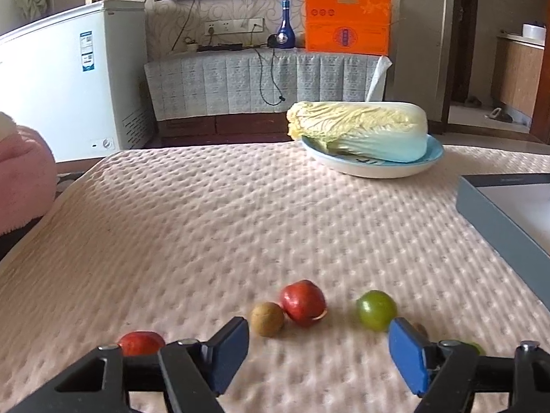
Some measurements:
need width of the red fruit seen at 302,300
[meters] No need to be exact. Maybe 0.03 m.
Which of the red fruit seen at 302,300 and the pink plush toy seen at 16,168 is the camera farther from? It's the pink plush toy.
